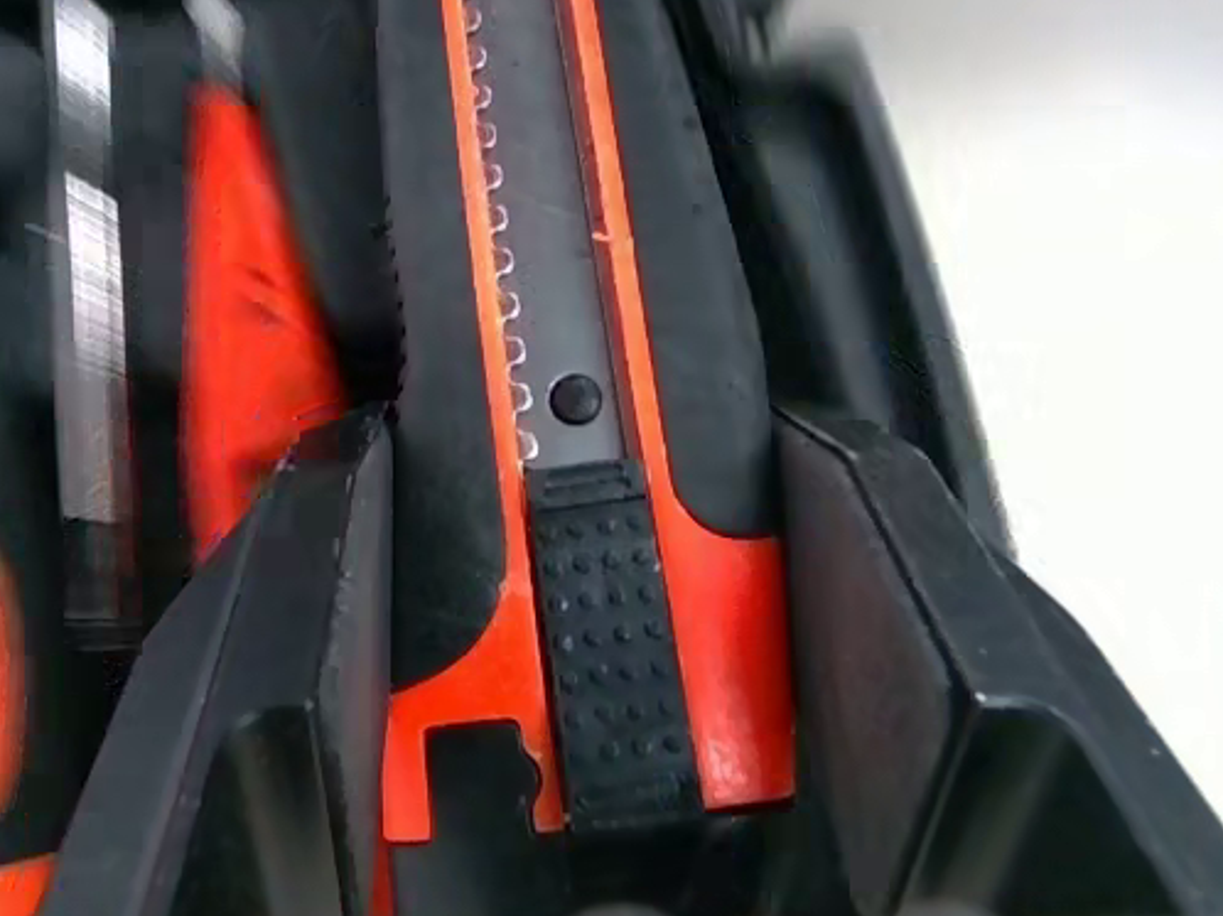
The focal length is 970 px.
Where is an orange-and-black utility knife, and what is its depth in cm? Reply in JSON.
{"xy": [590, 600], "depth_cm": 8.8}
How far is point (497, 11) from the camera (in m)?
0.116
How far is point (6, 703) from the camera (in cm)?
10.1
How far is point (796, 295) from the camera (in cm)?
10.6
